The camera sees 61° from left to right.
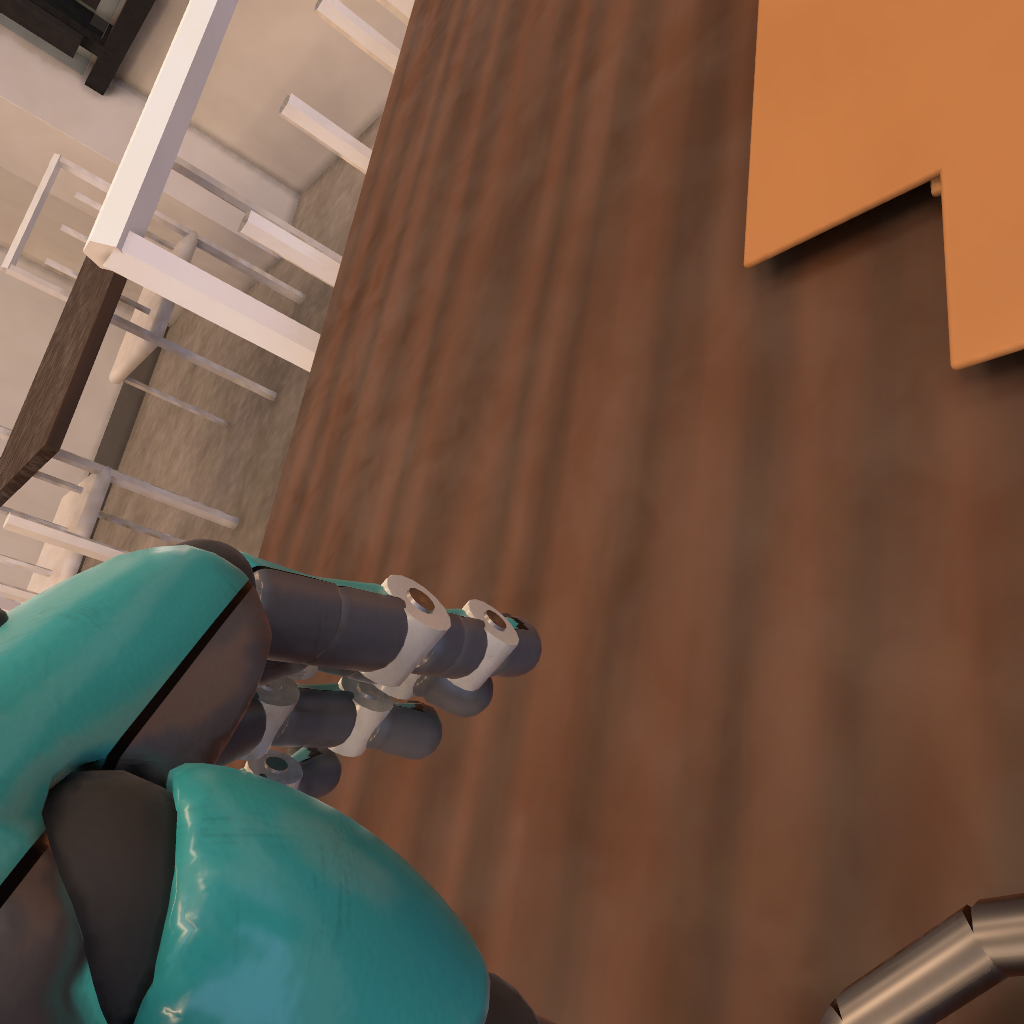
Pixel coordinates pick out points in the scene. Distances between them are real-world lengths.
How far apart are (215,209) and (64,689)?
383.8cm

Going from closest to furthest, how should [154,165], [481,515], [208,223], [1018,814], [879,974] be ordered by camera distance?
[879,974]
[1018,814]
[481,515]
[154,165]
[208,223]

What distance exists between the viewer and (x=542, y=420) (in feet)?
1.188

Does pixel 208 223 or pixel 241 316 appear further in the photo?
pixel 208 223

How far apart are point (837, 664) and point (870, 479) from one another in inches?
1.99

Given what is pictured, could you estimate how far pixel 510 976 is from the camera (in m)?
0.264

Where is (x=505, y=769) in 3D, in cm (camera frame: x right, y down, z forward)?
(-0.2, 8.9, 30.0)

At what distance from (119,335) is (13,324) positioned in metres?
0.514

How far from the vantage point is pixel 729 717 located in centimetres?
23.9

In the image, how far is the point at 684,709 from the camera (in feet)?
0.825

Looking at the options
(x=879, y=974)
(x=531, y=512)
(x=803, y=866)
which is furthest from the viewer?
(x=531, y=512)

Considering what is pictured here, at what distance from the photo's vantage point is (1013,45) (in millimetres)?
235

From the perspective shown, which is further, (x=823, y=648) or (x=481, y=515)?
(x=481, y=515)

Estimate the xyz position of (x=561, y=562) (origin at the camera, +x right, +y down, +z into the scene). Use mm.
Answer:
(18, 18, 319)

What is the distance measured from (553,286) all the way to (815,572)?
20.9 cm

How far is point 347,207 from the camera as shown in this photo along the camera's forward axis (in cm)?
321.1

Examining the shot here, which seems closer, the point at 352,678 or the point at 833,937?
the point at 352,678

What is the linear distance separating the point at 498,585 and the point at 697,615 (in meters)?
0.102

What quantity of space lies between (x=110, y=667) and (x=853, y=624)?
0.643 ft

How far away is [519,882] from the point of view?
27.6cm

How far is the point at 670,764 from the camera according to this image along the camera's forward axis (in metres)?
0.248

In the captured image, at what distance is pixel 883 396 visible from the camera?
23.9cm

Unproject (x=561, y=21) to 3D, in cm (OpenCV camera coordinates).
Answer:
(2.8, -27.9, 49.7)
